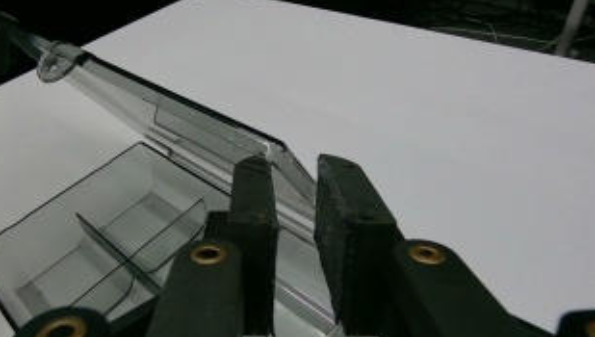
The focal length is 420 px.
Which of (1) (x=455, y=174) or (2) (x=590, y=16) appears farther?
(2) (x=590, y=16)

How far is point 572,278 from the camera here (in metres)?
0.240

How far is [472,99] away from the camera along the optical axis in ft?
1.214

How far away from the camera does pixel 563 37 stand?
146.2cm

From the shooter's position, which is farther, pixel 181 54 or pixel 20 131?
pixel 181 54

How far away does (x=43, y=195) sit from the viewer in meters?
0.309

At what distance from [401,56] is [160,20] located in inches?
12.82

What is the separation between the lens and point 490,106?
14.20 inches

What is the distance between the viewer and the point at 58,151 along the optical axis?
0.351 metres

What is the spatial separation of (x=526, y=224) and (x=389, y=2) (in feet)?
5.654

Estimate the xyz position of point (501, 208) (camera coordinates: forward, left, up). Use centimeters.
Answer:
(27.9, -12.8, -2.6)

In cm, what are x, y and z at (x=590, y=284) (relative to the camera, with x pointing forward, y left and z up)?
(23.7, -15.4, -6.1)

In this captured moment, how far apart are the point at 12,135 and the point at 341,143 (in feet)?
1.008

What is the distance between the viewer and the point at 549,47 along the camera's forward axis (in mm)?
1732

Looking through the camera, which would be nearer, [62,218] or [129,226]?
[62,218]

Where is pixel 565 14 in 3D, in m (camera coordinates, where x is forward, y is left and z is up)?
(1.822, -1.097, 0.637)

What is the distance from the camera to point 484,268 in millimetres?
247

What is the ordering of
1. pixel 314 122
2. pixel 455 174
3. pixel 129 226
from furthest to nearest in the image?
pixel 314 122 → pixel 455 174 → pixel 129 226

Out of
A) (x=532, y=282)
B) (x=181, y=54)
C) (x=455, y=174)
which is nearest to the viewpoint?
(x=532, y=282)

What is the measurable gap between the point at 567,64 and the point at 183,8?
1.511ft

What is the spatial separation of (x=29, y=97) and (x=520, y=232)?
18.35 inches

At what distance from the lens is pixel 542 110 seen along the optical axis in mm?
354
